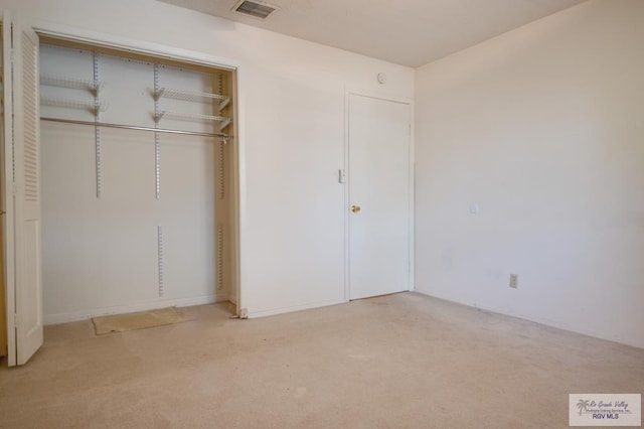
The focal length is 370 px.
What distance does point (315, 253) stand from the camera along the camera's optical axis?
12.0 feet

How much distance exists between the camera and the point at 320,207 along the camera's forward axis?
3680mm

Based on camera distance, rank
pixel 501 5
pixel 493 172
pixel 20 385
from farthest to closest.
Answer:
pixel 493 172
pixel 501 5
pixel 20 385

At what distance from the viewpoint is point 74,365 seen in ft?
7.69

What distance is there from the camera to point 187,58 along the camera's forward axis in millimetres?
3029

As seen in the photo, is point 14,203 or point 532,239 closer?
point 14,203

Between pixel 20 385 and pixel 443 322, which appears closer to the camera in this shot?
pixel 20 385

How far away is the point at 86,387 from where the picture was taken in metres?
2.07

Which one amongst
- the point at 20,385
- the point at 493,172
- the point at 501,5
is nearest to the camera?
the point at 20,385

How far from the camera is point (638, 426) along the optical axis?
67.9 inches

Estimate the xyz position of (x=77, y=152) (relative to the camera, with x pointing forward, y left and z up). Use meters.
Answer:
(3.20, 2.09, 0.53)

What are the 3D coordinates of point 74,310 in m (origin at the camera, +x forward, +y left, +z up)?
(3.19, 2.11, -0.82)

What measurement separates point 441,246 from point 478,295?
65cm

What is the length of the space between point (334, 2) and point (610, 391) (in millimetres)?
3092

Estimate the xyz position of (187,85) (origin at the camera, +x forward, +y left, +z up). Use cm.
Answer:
(369, 133, 128)

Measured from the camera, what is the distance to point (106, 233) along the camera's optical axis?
10.9 ft

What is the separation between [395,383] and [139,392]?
1415 mm

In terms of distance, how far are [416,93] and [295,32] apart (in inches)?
64.2

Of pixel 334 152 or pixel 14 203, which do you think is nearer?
pixel 14 203

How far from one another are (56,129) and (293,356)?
2.69 meters

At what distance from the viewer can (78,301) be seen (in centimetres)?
321

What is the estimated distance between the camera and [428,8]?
2.95 meters

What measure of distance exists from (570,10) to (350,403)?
329 cm
